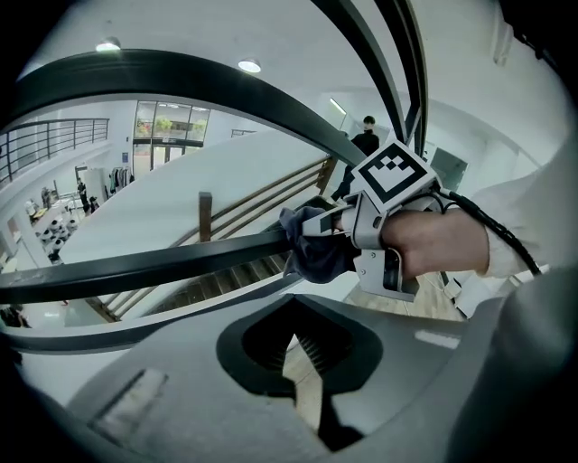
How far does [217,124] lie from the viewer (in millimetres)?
5184

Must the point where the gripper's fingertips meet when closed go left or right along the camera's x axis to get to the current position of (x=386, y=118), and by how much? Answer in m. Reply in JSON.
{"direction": "right", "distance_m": 2.487}

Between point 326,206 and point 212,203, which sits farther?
point 326,206

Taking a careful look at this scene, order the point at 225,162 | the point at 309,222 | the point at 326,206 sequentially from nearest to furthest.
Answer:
the point at 309,222 < the point at 225,162 < the point at 326,206

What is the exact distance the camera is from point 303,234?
0.723ft

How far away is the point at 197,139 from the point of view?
5.15 meters

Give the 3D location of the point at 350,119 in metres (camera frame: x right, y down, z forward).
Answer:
(1.832, -3.216, 3.276)

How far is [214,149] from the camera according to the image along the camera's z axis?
119.9cm

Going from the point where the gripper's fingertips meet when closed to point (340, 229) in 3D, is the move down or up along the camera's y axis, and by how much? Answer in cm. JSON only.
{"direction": "up", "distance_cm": 5.0}

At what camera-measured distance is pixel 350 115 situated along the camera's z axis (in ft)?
10.19

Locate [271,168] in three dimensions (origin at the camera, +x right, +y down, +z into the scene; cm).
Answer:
(-24.9, -76.8, 171.8)

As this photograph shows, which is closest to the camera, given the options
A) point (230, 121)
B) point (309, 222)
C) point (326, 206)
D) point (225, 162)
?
point (309, 222)

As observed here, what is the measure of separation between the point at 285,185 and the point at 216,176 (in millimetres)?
998

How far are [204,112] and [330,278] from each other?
803.1cm

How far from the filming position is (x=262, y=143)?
1467 millimetres

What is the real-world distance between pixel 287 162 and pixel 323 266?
6.158ft

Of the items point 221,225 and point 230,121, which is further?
point 230,121

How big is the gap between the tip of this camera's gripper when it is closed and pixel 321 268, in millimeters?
106

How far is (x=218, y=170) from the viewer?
133.9 cm

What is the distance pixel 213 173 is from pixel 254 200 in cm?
64.2

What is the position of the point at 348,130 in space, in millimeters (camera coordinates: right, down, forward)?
(1778, -2933, 3474)

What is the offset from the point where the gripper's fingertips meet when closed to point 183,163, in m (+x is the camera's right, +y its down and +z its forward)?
(-1.068, -0.683, 0.969)

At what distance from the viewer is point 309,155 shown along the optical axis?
1962 millimetres

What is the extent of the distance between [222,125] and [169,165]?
6514 millimetres

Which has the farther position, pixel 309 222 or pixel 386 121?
pixel 386 121

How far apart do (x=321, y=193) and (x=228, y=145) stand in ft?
5.93

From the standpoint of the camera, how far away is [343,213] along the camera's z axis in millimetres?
162
